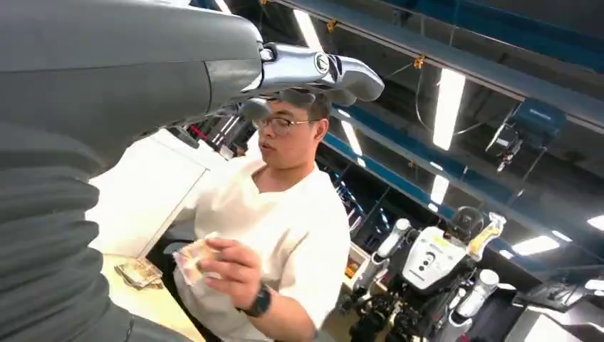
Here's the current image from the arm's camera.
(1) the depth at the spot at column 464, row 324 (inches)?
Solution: 61.2in
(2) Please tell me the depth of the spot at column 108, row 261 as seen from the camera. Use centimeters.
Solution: 55.4cm
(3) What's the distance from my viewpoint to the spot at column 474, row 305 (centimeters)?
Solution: 157.0cm
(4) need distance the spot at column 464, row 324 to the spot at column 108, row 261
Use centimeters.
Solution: 166.3cm
